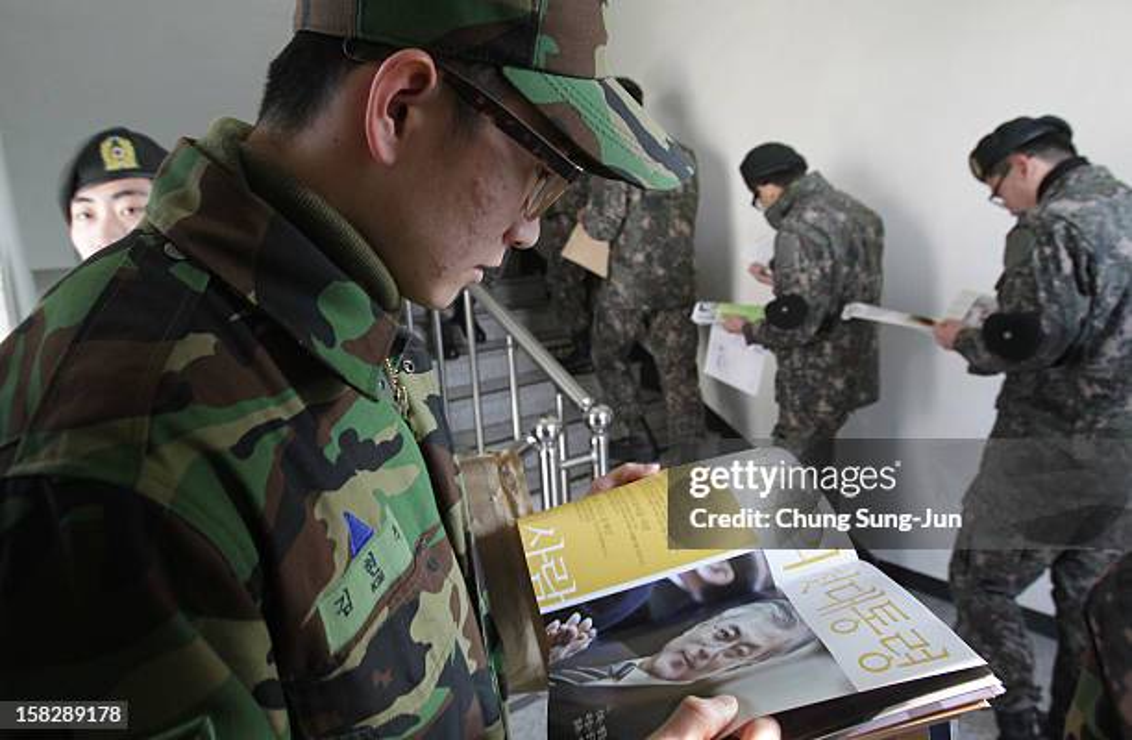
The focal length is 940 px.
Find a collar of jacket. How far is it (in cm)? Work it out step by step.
Location: (278, 252)
Opposite edges: (174, 152), (389, 352)
Size in pixels = sqrt((389 - 174)**2 + (352 - 152)**2) = 294 px
Actual size ~ 25.0 cm
Distance from the camera = focal length * actual size / size in pixels = 940 * 25.0 / 294 = 79.9 cm
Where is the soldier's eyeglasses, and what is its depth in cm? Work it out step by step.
Location: (526, 139)
Opposite edges: (444, 67), (561, 195)
Size in pixels = sqrt((561 - 444)**2 + (195 - 67)**2) = 173 px
Actual size ~ 15.2 cm
Distance from the camera = focal length * actual size / size in pixels = 940 * 15.2 / 173 = 82.6 cm
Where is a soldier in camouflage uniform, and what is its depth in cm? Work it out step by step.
Location: (646, 308)
Opposite edges: (635, 86), (653, 456)
Size in pixels = sqrt((653 - 635)**2 + (456 - 86)**2) = 370 px
Actual size ~ 113.3 cm
Distance from the camera = focal length * actual size / size in pixels = 940 * 113.3 / 370 = 287.8 cm
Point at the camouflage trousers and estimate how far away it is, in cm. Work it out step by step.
Location: (663, 348)
Opposite edges: (607, 283), (689, 444)
Size in pixels = sqrt((689 - 607)**2 + (444 - 283)**2) = 181 px
Actual size ~ 56.4 cm
Distance from the camera = focal length * actual size / size in pixels = 940 * 56.4 / 181 = 292.9 cm
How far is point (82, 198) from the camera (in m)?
1.665
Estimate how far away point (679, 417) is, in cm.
295.7
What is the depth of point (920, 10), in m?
2.264
